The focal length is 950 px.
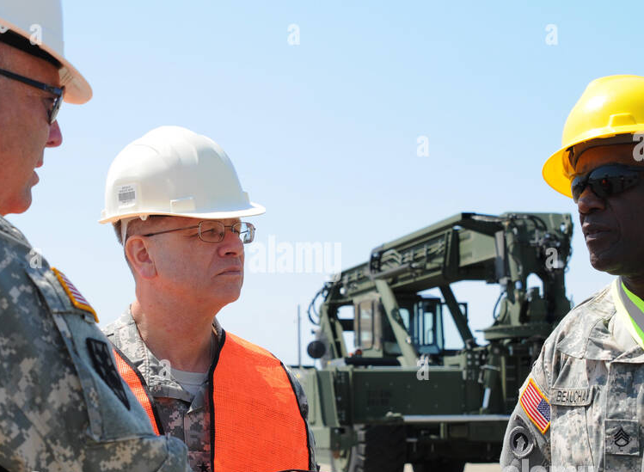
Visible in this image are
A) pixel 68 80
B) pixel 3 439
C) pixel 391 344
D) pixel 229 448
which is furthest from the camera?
pixel 391 344

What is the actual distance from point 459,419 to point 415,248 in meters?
3.48

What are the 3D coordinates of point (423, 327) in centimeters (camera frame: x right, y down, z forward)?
(168, 152, 1571)

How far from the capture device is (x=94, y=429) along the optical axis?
1404 mm

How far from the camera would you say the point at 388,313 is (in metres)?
15.1

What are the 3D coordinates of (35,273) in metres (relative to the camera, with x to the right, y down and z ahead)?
(-0.44, 0.06, 1.45)

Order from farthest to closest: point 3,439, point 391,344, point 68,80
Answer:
point 391,344, point 68,80, point 3,439

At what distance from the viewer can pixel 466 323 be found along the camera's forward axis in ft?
47.8

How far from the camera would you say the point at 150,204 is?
2825mm

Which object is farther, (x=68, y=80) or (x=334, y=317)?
(x=334, y=317)

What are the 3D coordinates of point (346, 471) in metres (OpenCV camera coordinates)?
(0.33, 3.17, 12.56)

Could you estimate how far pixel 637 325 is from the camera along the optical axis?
2739mm

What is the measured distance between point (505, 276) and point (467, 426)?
2.09m

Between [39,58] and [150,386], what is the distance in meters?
1.14

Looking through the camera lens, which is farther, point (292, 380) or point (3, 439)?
point (292, 380)

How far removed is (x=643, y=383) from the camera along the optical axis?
269 cm

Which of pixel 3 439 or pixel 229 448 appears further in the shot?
pixel 229 448

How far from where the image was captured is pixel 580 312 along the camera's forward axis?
3029 millimetres

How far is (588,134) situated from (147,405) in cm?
154

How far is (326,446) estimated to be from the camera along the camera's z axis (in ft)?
43.4

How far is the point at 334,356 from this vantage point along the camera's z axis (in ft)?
58.7

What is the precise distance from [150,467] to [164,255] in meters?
1.42

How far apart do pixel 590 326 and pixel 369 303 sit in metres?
13.1
